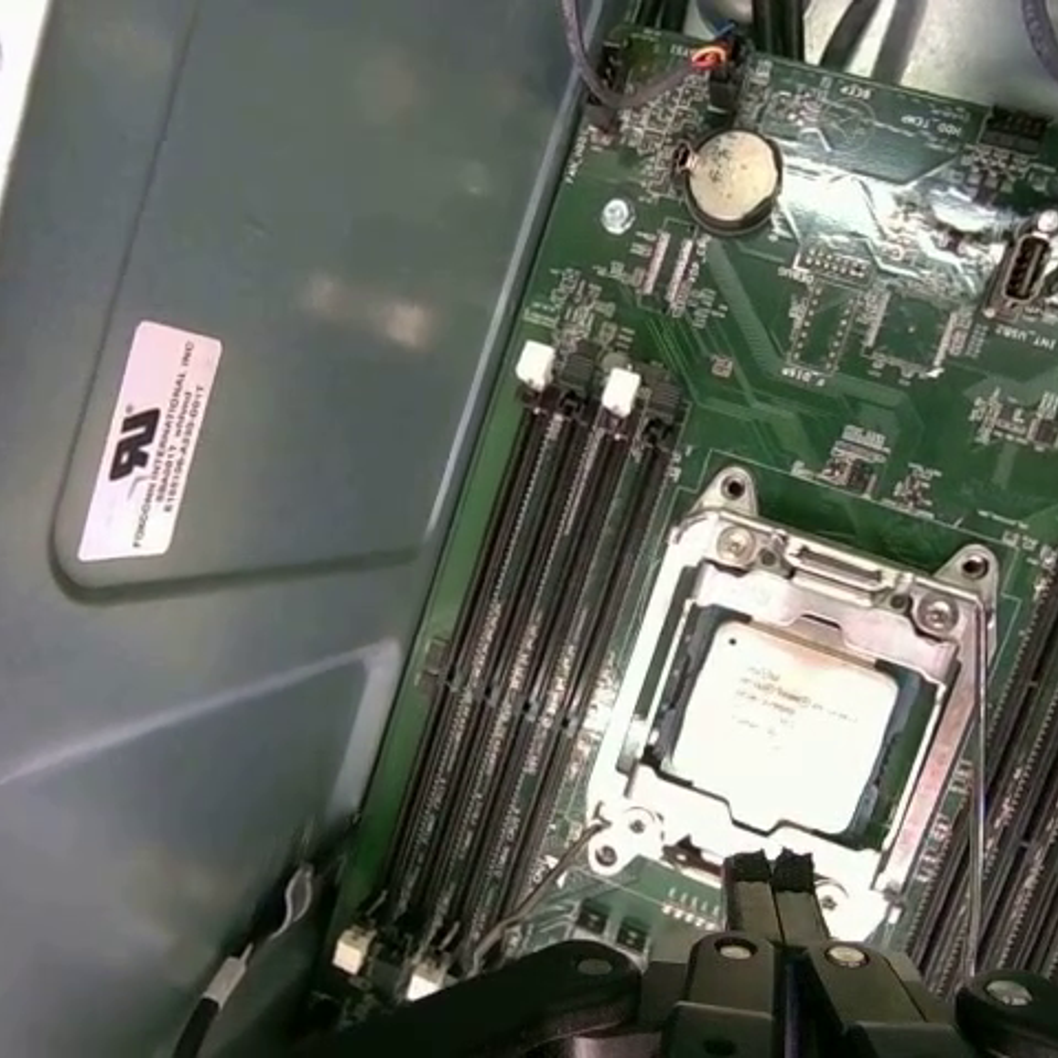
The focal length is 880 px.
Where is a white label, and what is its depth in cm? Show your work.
Location: (166, 386)
Endpoints: (121, 557), (181, 331)
Apparent size = sqrt((181 - 121)^2 + (557 - 331)^2) = 234 px
Actual size: about 2.9 cm
Depth = focal length * actual size / apparent size = 880 * 2.9 / 234 = 10.9 cm
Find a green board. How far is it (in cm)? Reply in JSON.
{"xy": [907, 419], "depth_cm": 19.3}
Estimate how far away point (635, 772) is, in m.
0.203
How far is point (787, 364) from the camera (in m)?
0.198
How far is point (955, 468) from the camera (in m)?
0.191
